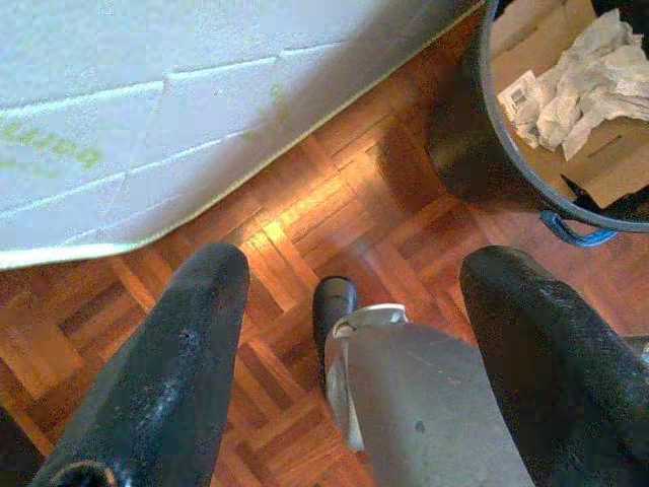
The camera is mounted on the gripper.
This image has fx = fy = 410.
Operator: Camera distance of the surface at (x=131, y=220)? No need to be exact.
Robot: ~46 cm
Operator: At what distance from the camera does the surface at (x=552, y=129) appear? No need to be exact.
Robot: ~48 cm
Operator: Give me the range from the camera to the surface at (x=302, y=428). No need to be exact.
Robot: ~64 cm
Operator: From the camera, how far is the surface at (x=258, y=73)? No need to be exact.
Robot: ~32 cm
Operator: Let me know how far beyond the surface at (x=514, y=174) the surface at (x=52, y=321) sits along the viewing direction. No need to be exact.
Robot: ~27 cm
Operator: At what distance from the camera does the surface at (x=117, y=117) appear? No need to be exact.
Robot: ~25 cm
